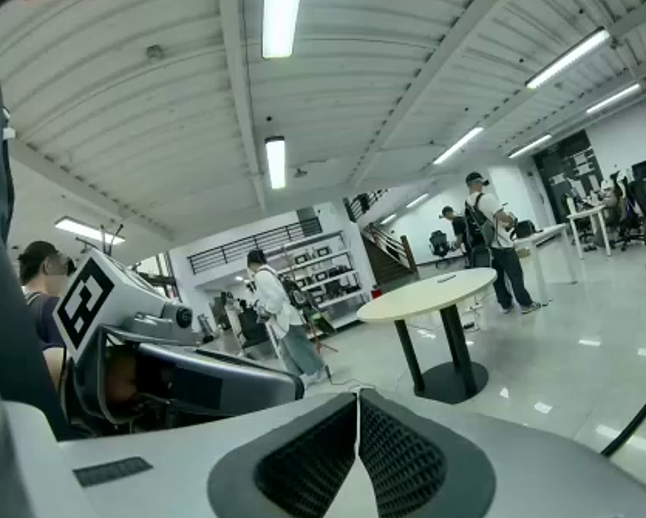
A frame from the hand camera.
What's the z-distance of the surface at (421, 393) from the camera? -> Approx. 149.4 centimetres
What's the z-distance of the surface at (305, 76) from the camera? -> Approx. 200.1 centimetres
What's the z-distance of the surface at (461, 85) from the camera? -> Approx. 243.4 centimetres
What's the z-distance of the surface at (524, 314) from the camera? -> Approx. 191.0 centimetres
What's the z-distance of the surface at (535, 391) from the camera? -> Approx. 93.0 centimetres
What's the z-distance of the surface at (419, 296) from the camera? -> Approx. 143.7 centimetres
